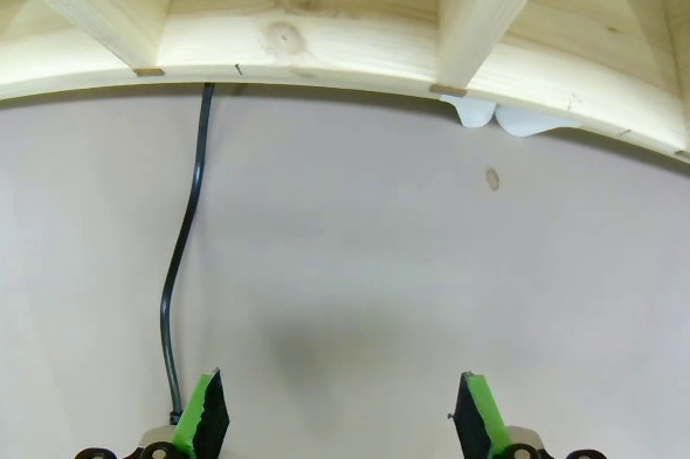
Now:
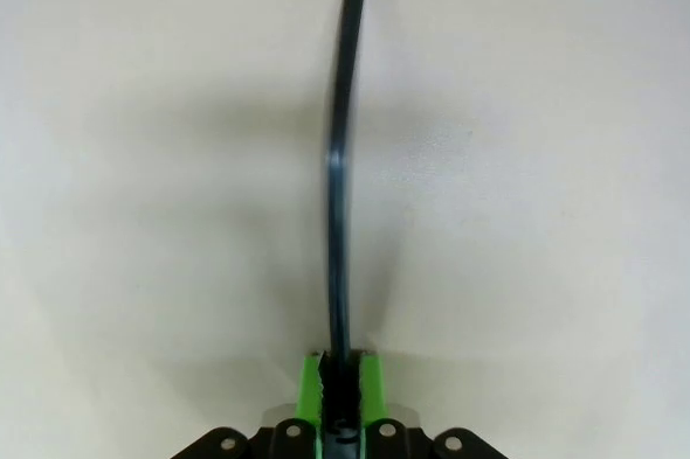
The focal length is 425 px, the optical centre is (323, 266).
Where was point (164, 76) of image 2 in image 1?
[110, 262]
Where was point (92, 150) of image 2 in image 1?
[79, 289]
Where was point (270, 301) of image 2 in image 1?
[149, 370]
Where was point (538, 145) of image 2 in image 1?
[269, 305]
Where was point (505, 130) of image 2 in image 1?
[251, 298]
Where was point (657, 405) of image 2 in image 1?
out of view
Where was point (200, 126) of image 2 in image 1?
[124, 288]
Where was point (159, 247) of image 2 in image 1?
[105, 338]
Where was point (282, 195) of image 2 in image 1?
[155, 322]
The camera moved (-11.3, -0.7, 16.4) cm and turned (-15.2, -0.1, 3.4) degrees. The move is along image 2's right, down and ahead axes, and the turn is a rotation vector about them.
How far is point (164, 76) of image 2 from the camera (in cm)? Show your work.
Match in image 1: (110, 262)
Lens distortion: too large to triangulate
Depth by eye ~ 13.0 cm
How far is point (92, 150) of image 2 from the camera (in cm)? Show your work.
Match in image 1: (79, 289)
Lens distortion: too large to triangulate
Depth by eye ~ 13.8 cm
